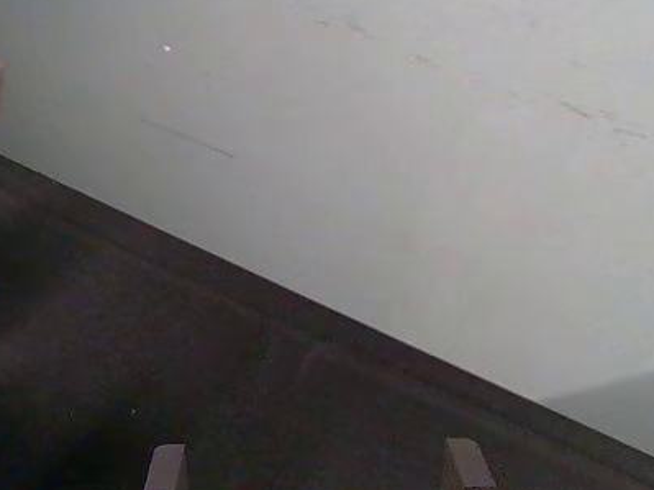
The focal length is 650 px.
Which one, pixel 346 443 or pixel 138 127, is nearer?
pixel 346 443

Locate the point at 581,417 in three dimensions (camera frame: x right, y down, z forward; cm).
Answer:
(28.8, 19.6, 76.7)

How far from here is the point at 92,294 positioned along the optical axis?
360 mm

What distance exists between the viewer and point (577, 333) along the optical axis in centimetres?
72.8

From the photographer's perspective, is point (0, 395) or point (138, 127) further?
point (138, 127)

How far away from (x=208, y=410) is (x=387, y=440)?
98 mm

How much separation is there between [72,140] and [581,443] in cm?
64.6

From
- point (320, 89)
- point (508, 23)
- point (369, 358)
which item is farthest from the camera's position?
point (320, 89)

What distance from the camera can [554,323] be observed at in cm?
73.0

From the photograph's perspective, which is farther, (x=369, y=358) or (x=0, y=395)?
(x=369, y=358)

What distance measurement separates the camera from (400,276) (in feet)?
2.461

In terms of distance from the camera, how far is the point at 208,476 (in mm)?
285

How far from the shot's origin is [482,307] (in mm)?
742

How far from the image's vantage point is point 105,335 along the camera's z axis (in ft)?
1.099

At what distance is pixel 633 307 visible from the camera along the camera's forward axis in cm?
70.2

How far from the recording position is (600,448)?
0.418 metres

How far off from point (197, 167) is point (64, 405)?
49.6 centimetres

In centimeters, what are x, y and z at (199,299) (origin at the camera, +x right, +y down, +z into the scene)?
(-7.9, 3.3, 39.2)

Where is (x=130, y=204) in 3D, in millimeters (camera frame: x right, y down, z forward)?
(-248, -52, 794)

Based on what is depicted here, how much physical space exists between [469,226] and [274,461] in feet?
1.491

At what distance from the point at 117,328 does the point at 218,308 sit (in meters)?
0.068

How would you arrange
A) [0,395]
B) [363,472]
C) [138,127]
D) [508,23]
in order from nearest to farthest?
[0,395], [363,472], [508,23], [138,127]

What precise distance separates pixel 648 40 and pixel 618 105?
6.2cm
